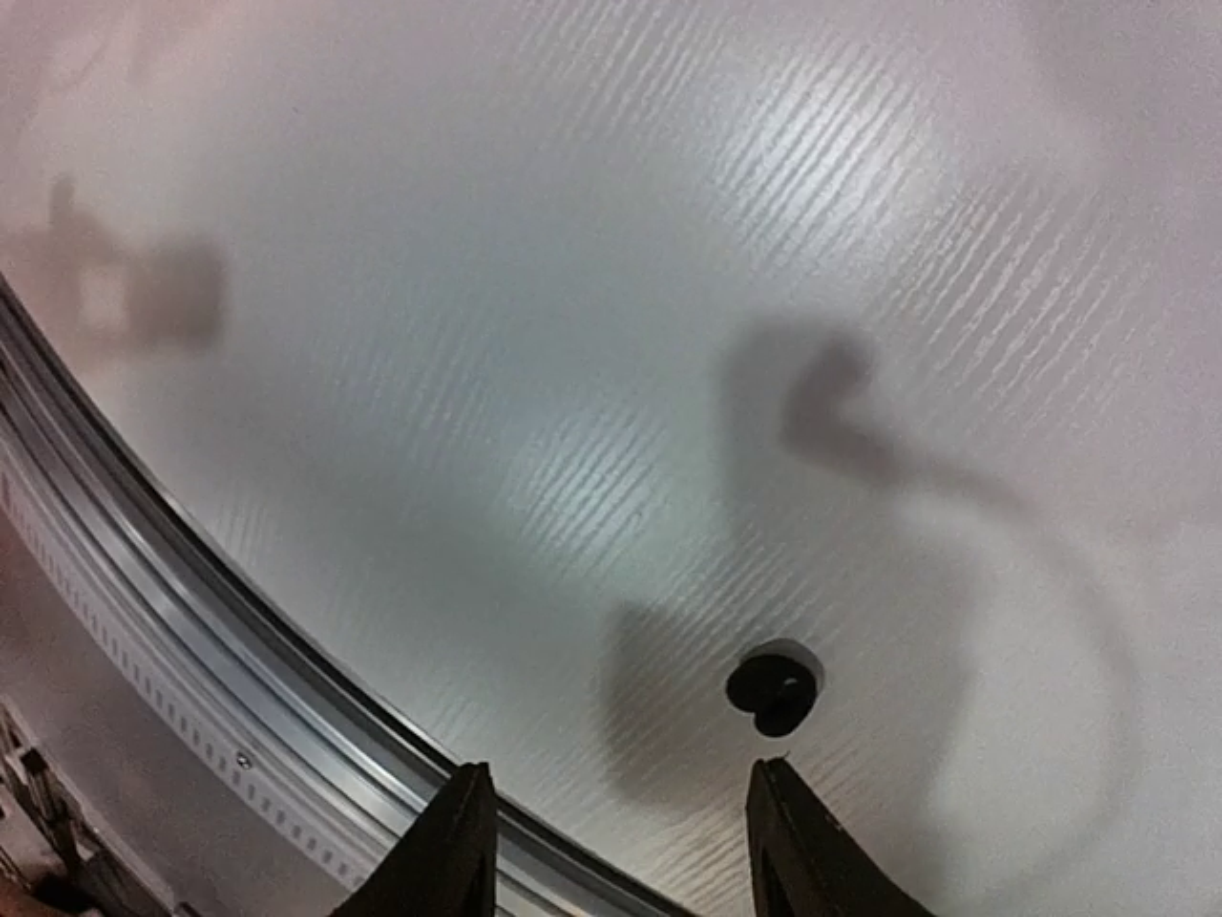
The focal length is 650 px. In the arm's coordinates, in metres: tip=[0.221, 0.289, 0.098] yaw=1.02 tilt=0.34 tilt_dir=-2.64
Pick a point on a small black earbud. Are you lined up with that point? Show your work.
Small black earbud: at (774, 686)
Going straight down, the gripper lands at: (713, 563)
Error right in the image ≈ 0.020 m
Error up in the image ≈ -0.034 m
Image right, in the arm's axes = (cos(yaw), sin(yaw)) = (cos(1.02), sin(1.02)) = (0.523, 0.852)
Image up, in the arm's axes = (-sin(yaw), cos(yaw)) = (-0.852, 0.523)
Move = error right × image right + error up × image up = 0.020 × (0.523, 0.852) + (-0.034) × (-0.852, 0.523) = (0.039, -0.001) m
New position = tip + move = (0.221, 0.289) + (0.039, -0.001) = (0.260, 0.288) m
Distance to move = √(0.039² + (-0.001)²) = 0.039 m
Lined up (within 0.02 m)? 0.039 ≥ 0.02, so no
